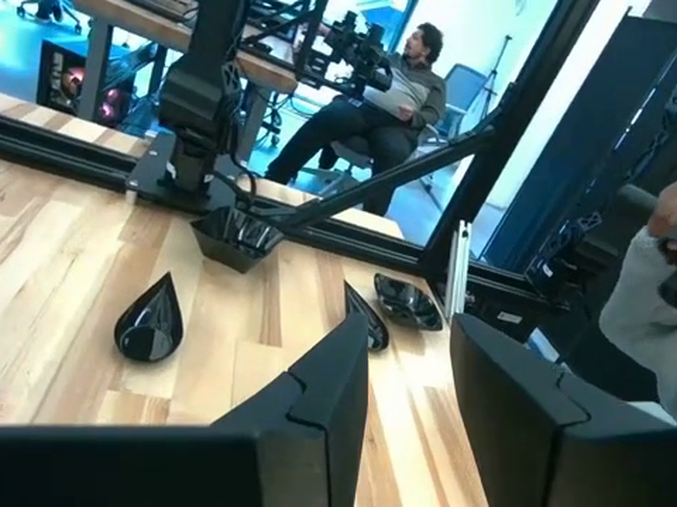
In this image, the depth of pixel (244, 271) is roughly 0.522 meters.
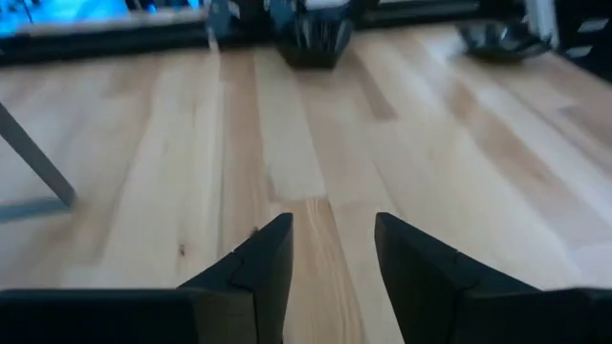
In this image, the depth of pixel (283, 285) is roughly 0.086 meters.
